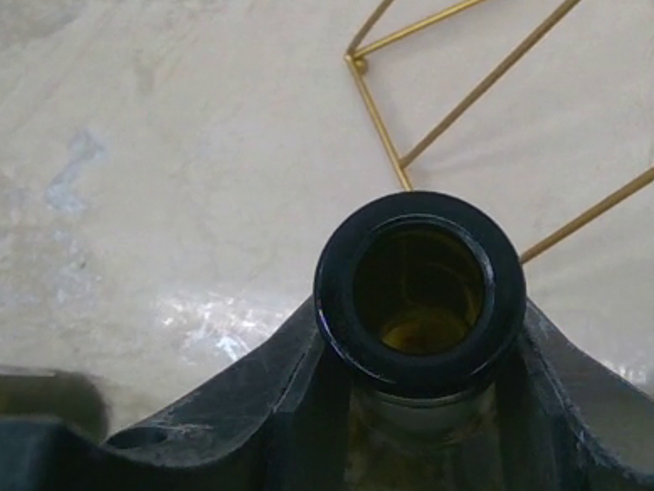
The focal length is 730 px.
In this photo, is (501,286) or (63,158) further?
(63,158)

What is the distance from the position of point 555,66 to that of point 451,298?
351mm

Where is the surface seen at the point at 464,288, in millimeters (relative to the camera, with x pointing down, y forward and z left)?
(7, 112, -21)

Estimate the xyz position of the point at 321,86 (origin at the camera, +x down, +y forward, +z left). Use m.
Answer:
(-0.102, 0.469, 0.002)

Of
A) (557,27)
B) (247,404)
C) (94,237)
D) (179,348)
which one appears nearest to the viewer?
(247,404)

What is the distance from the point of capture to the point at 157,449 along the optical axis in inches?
2.75

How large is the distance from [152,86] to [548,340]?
443mm

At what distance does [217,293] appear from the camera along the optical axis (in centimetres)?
46.1

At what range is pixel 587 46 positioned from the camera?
16.66 inches

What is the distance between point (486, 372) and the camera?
0.10m

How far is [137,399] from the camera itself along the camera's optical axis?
462mm

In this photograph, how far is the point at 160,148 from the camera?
494 mm

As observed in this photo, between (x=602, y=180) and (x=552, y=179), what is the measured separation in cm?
2.9

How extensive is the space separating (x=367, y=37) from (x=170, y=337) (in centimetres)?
22.4

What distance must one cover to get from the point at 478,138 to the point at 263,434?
380 millimetres

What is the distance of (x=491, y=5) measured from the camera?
0.45 meters

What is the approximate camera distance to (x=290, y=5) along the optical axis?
1.601 ft

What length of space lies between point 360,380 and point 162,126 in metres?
0.42

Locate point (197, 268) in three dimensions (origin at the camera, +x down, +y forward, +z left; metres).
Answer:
(0.014, 0.468, 0.078)

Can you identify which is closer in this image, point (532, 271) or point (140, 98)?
point (532, 271)

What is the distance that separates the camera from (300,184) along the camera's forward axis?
46.0 cm

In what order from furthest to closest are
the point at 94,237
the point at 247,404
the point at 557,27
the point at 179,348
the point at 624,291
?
the point at 94,237 > the point at 179,348 > the point at 557,27 > the point at 624,291 > the point at 247,404

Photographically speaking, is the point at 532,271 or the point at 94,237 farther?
the point at 94,237
